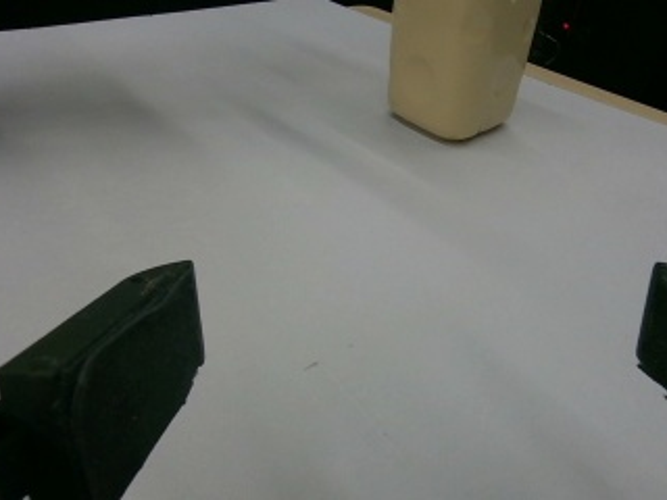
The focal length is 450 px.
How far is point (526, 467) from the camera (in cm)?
16.0
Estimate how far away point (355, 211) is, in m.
0.27
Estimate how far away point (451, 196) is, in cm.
28.9
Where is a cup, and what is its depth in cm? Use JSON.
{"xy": [461, 63], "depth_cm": 30.1}
